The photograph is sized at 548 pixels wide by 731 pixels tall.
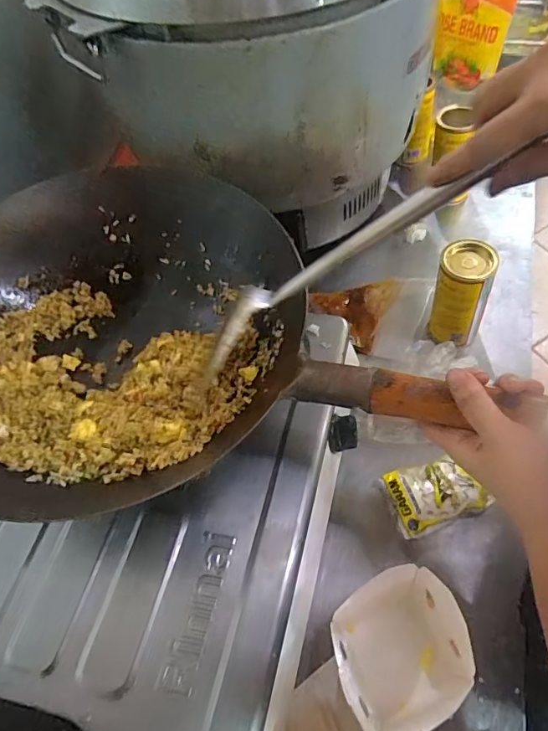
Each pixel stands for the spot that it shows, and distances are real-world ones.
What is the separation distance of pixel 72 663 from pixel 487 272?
59.3 cm

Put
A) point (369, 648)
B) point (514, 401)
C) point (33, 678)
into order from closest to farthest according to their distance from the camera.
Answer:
point (514, 401) < point (33, 678) < point (369, 648)

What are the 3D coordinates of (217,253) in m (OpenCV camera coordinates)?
(-0.061, -0.128, 0.551)

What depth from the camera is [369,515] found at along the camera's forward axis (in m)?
0.573

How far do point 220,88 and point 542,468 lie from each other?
471 mm

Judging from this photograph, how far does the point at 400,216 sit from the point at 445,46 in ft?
2.254

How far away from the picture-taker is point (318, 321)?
0.573 metres

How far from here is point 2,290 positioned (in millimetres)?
547

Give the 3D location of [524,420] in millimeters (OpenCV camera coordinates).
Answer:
(174, 38, 304)

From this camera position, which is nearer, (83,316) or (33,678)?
(33,678)

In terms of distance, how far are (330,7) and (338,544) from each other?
0.577 m

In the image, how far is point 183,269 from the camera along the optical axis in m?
0.575

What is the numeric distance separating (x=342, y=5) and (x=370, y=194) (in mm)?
305

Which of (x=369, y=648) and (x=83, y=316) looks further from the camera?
(x=83, y=316)

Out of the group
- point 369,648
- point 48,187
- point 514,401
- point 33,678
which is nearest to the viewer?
point 514,401

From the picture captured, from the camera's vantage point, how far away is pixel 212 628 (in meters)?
0.411

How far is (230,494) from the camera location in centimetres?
47.6

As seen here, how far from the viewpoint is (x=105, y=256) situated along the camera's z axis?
58.4 centimetres

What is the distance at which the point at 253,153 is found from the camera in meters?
0.563

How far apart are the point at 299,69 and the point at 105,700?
614 mm

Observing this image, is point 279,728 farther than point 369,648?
No

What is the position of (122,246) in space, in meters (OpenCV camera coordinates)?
(-0.175, -0.140, 0.583)

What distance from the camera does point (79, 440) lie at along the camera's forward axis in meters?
0.461
